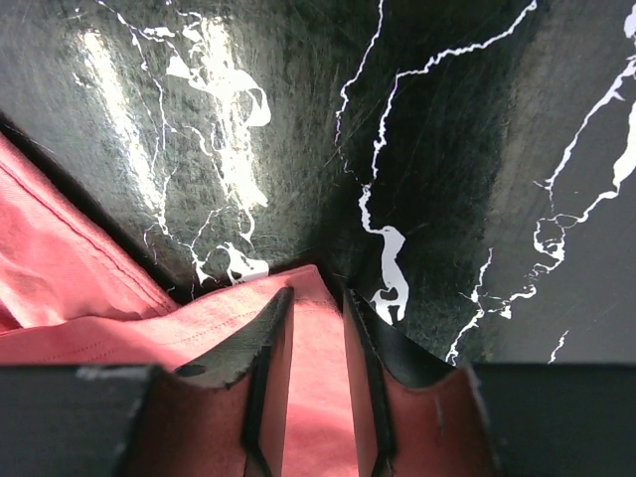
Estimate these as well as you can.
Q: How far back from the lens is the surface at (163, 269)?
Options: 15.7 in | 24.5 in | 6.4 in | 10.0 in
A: 6.4 in
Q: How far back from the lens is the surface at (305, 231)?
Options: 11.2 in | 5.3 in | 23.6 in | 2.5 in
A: 5.3 in
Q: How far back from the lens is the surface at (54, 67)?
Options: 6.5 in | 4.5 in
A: 4.5 in
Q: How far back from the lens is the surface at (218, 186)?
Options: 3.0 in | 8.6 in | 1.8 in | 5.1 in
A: 5.1 in
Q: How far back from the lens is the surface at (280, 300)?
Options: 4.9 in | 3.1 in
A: 4.9 in
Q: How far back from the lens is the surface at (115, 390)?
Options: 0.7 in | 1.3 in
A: 1.3 in
